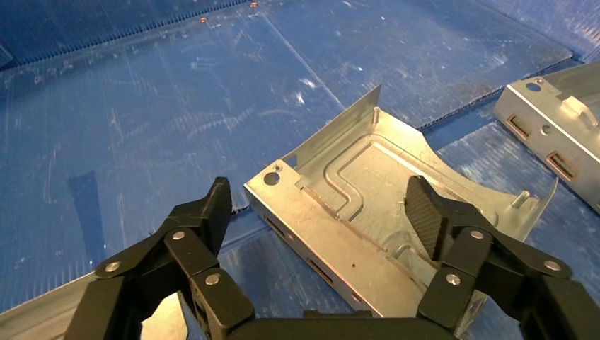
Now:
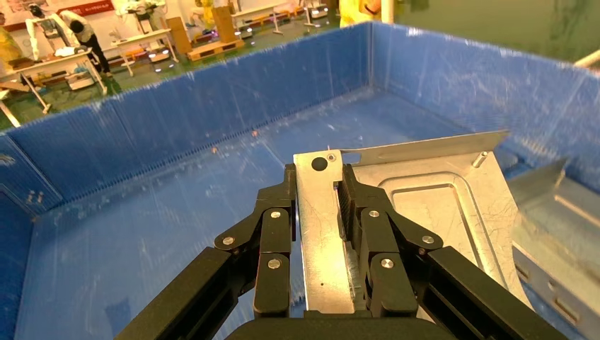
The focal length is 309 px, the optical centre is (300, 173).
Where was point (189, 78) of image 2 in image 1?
out of view
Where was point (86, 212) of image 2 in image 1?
[44, 76]
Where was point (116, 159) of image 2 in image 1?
[78, 14]
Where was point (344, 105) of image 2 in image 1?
out of view
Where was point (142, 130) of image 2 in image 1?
out of view
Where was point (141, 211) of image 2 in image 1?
[111, 80]
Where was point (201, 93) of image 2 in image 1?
out of view
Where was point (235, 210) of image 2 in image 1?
[225, 86]
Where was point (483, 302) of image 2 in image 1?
on the gripper
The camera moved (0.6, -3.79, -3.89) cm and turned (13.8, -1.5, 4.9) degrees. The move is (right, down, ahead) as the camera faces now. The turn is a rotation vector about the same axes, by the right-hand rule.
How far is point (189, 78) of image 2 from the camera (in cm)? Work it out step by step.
In image 1: out of view, so can't triangulate
Depth ≈ 32.5 cm
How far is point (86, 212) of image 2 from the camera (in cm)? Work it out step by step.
In image 1: (44, 76)
Lens distortion: small
Corrected for the turn = (44, 76) rotated by (-13.8, 1.5, -4.9) degrees = (62, 175)
Disparity in y = 175 − 212 = -37 px
Pixels from centre = 175 − 173 = 2 px
Depth = (focal length × move down − pixels from centre × move ahead) ÷ disparity = (309 × (-3.79) − 2 × (-3.89)) ÷ (-37) = (-1171.11 − (-7.78)) ÷ (-37) = -1163.33 ÷ (-37) = 31.4 cm
